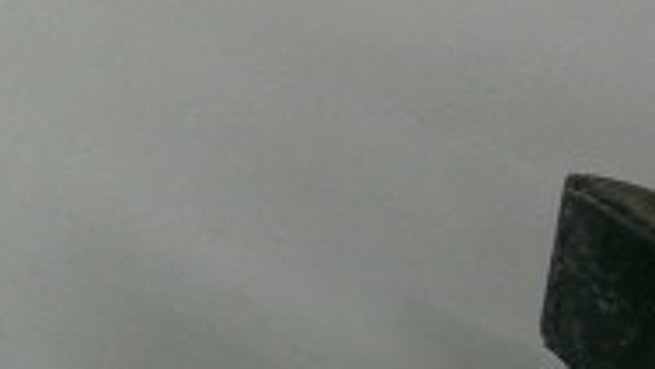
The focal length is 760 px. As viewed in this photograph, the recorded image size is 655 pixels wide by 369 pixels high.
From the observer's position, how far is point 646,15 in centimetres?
16.3

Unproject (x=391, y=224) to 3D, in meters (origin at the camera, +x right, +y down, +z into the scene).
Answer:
(0.011, 0.007, 0.136)

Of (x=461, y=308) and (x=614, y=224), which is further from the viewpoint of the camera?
(x=461, y=308)

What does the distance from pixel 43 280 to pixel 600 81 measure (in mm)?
110

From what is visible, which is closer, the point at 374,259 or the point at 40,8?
the point at 374,259

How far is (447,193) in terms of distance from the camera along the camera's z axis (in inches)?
5.51

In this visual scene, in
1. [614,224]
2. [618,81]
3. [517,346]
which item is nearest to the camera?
[614,224]

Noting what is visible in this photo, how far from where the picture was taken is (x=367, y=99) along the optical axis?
0.150 metres

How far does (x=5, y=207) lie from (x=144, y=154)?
1.11 inches

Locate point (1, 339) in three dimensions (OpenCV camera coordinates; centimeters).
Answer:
(-5.5, 2.7, 12.2)

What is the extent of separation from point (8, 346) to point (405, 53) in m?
0.094

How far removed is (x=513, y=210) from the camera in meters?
0.139

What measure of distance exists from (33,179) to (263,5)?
0.201ft

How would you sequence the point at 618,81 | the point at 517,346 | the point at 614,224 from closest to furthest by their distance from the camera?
the point at 614,224 → the point at 517,346 → the point at 618,81

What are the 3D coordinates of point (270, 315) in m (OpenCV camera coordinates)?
(-0.010, 0.022, 0.127)

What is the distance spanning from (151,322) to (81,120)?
46 millimetres

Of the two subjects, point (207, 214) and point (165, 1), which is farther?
point (165, 1)

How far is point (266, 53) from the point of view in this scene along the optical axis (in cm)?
15.5

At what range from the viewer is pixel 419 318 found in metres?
0.128

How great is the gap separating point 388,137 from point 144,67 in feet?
0.168

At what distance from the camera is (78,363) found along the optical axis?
0.395ft

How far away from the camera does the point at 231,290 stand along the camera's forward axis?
129mm

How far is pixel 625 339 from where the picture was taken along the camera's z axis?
0.089 meters
